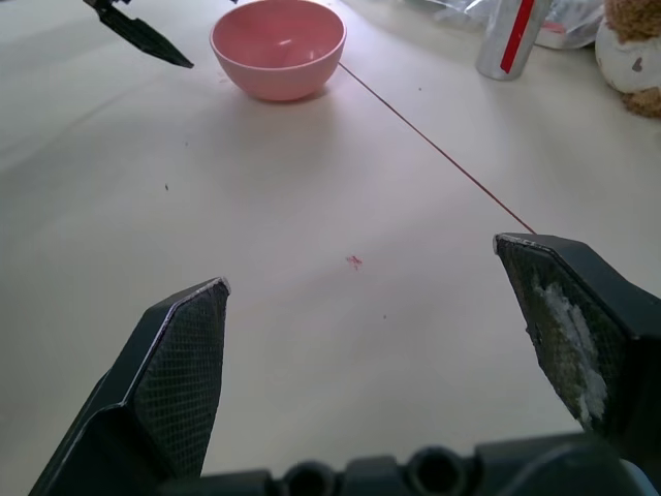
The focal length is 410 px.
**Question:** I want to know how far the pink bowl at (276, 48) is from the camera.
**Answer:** 43.4 cm.

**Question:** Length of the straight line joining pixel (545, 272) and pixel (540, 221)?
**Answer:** 26.5 cm.

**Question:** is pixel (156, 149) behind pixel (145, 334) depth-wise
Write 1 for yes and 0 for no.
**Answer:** 1

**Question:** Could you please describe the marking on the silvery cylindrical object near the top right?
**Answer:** It has a red stripe running along its length.

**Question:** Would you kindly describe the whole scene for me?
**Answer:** Two dark gripper fingers are spread open over a pale, mostly bare surface with a few small marks and a thin reddish line across it. A pink bowl sits near the top, with a dark pointed object to its left. At the upper right are a silvery cylindrical object, some clear plastic and a white and brown fuzzy item.

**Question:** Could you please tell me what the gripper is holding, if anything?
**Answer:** Nothing; it's empty.

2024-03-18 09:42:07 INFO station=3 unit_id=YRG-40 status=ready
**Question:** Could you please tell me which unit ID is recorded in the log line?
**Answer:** The unit ID recorded in the log line is YRG-40.

